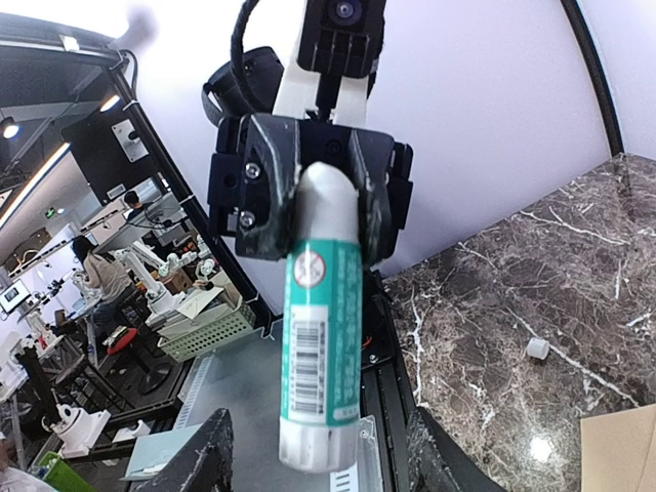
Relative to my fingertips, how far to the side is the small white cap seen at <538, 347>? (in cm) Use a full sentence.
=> To be in line with the small white cap seen at <538, 347>, the fingertips should slide 27.2 centimeters right.
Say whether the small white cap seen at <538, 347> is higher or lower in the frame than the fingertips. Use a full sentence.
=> In the frame, the small white cap seen at <538, 347> appears higher than the fingertips.
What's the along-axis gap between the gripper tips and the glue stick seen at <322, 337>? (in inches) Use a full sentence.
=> Along the tool axis, the glue stick seen at <322, 337> sits beyond the tool tip by 0.5 inches.
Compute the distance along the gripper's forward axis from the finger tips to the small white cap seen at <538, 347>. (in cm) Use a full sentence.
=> In the pointing direction, the distance still to close between the jaws and the small white cap seen at <538, 347> is 21.5 centimeters.
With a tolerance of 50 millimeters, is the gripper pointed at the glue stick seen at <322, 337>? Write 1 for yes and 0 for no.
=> 1
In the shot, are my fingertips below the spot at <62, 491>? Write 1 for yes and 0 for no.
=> 0.
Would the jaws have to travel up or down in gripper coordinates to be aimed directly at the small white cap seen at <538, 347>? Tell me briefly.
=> It's down in the gripper's frame.
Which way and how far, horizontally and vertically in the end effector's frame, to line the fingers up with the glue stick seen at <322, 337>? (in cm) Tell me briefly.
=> It's 0.1 centimeters right and 2.4 centimeters up.
